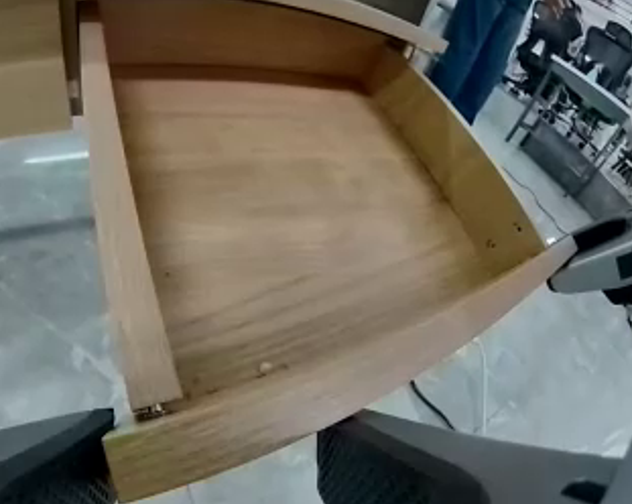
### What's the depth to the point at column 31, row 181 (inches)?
18.4

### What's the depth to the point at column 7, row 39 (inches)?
4.5

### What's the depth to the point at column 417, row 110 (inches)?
13.4

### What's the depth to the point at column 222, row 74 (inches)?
10.5

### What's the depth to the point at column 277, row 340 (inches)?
5.7

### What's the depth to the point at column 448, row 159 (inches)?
12.8

